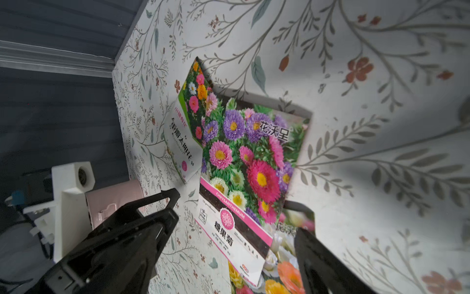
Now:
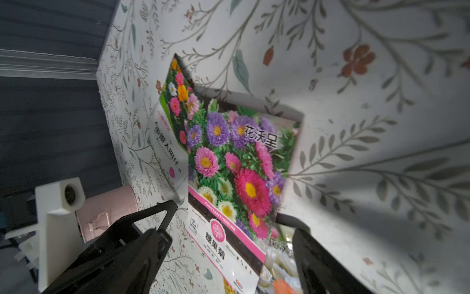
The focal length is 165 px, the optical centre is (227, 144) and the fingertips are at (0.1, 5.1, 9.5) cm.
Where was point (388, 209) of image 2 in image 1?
[381, 192]
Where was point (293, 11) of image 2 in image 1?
[307, 27]
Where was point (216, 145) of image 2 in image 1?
[232, 139]
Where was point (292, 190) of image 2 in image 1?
[299, 179]
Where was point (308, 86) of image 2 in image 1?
[317, 89]
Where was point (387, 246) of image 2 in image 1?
[380, 224]
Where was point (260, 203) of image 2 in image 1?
[270, 191]
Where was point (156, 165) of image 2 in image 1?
[168, 159]
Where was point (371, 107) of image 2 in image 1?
[369, 108]
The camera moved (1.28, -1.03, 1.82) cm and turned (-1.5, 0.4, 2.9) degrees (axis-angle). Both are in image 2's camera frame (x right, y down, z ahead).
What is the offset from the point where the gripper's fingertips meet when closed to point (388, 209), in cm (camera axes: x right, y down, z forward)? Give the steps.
Match in image 1: (381, 192)
Lens distortion: small
Without the rotation = (381, 192) rotated by (1.5, -0.4, -2.9) degrees = (380, 179)
Parallax in y = 179 - 209 = -30 px
Pixels from centre = 179 - 144 = 35 px
Depth = (focal length * move down - pixels from centre * move ahead) / parallax = (165 * (-1.03) - 35 * 1.82) / (-30) = (-169.95 - 63.7) / (-30) = -233.65 / (-30) = 7.8 cm
Right of the camera: about 7.6 cm
Down from the camera: about 2.9 cm
Offset = (right, down, depth) - fingertips = (7.6, 2.9, 7.8) - (0.1, 5.1, 9.5) = (7.5, -2.2, -1.7) cm
Between the fingers? no
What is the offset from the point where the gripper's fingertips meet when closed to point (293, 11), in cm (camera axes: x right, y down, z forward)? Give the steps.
Match in image 1: (307, 27)
Lens distortion: small
Without the rotation = (307, 27) rotated by (1.5, -0.4, -2.9) degrees = (301, 17)
Parallax in x = 301 - 293 = 8 px, too small to triangulate
Estimated depth: about 9.2 cm
Right of the camera: about 3.7 cm
Down from the camera: about -6.9 cm
Offset = (right, down, depth) - fingertips = (3.7, -6.9, 9.2) - (0.1, 5.1, 9.5) = (3.6, -12.0, -0.3) cm
Between the fingers? no
